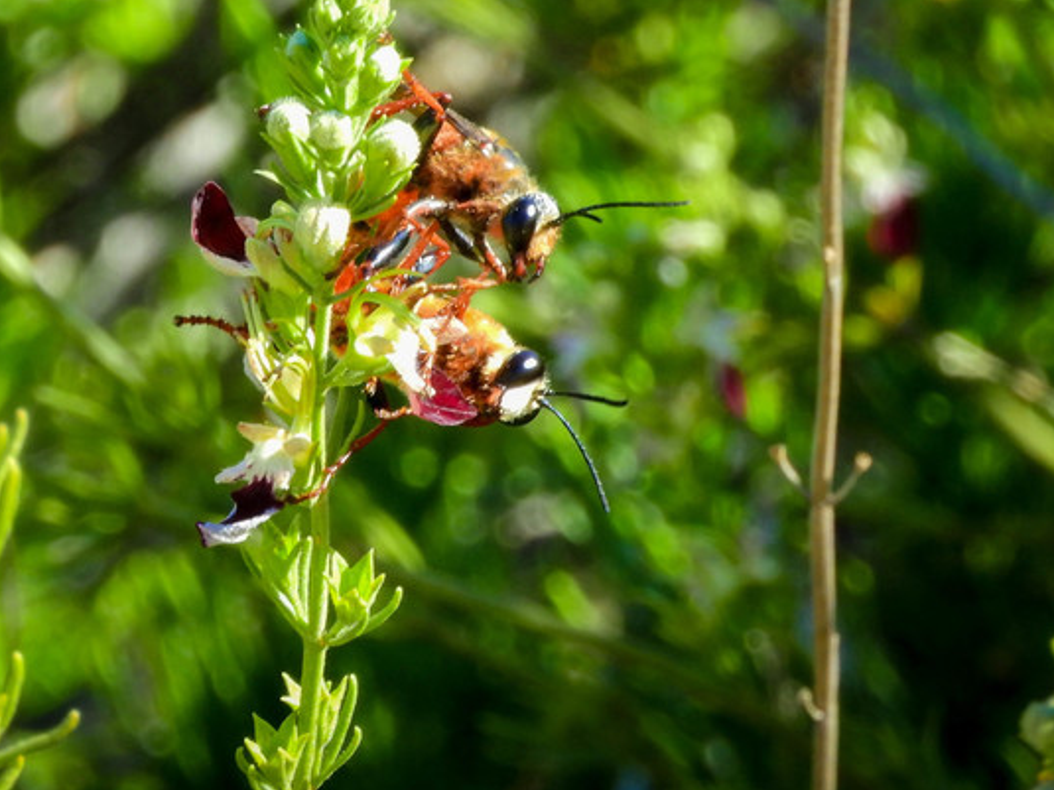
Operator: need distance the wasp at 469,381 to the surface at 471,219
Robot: 14 millimetres
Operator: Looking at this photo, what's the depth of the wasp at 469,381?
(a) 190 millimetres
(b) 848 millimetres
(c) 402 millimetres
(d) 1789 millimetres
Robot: (a) 190 millimetres
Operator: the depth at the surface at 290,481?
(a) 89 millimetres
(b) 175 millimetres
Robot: (b) 175 millimetres
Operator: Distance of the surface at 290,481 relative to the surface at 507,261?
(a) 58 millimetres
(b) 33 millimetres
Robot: (b) 33 millimetres
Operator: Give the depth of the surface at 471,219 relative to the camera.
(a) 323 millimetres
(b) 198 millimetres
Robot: (b) 198 millimetres
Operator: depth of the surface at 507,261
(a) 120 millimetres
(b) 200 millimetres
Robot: (b) 200 millimetres
